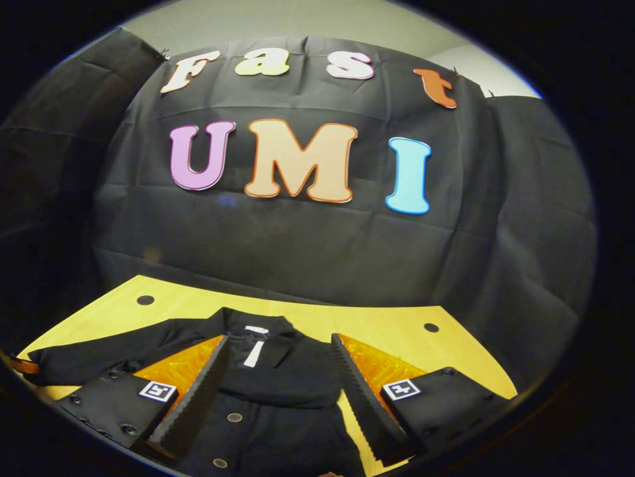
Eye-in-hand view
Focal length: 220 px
Pixel (x=313, y=388) is how far from the camera? Don't use digits.
Answer:
Twenty-eight centimetres.
Is the garment at (x=268, y=377) or pixel (x=180, y=113) the nearer one?
Answer:
The garment at (x=268, y=377).
What's the distance from my viewpoint to pixel (x=453, y=179)? Don't use digits.
Answer:
Sixty-nine centimetres.
Estimate the true distance between pixel (x=305, y=383) and the garment at (x=268, y=377). Don't use digits.
Answer:
Seven centimetres.
How far is pixel (x=151, y=330) from me, looking through this camera? Don't use digits.
Answer:
Thirty-two centimetres.
Which one is farther, camera-wise: pixel (x=253, y=249) or pixel (x=413, y=338)?
Answer:
Pixel (x=253, y=249).
